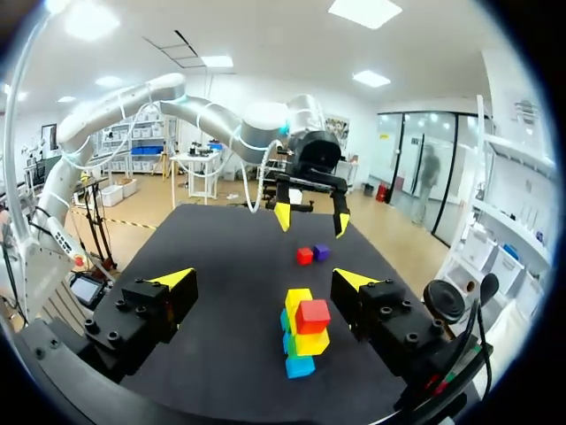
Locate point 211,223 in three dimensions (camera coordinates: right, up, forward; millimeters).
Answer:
(-185, -54, 568)

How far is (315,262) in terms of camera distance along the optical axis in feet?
1.463

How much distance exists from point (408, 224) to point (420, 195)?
782 mm

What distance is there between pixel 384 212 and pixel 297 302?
379.8 cm

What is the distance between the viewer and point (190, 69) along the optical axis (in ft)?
10.304

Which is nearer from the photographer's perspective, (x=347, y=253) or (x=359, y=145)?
(x=347, y=253)

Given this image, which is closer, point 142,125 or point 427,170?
point 427,170

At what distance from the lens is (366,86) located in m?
3.207

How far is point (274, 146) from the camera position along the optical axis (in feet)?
1.297

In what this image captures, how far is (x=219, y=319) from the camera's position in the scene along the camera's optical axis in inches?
10.20

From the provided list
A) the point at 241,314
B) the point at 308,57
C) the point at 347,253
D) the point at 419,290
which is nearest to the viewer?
the point at 241,314

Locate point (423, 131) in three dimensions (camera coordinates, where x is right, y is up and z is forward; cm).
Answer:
(320.8, 157.7, 271.9)

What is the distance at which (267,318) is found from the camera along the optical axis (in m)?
0.276

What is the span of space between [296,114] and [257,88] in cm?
431.3

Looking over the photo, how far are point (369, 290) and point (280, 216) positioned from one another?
0.213m

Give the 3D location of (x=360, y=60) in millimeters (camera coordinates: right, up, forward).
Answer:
(1534, 2497, 2195)

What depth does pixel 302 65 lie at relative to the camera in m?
2.919

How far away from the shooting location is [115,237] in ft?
4.881

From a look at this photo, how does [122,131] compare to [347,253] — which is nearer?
[347,253]

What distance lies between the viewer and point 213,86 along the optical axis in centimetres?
367.5

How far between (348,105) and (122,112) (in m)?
5.018

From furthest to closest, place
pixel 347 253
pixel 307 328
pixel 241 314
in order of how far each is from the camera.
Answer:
pixel 347 253
pixel 241 314
pixel 307 328

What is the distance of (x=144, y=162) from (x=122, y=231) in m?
2.925
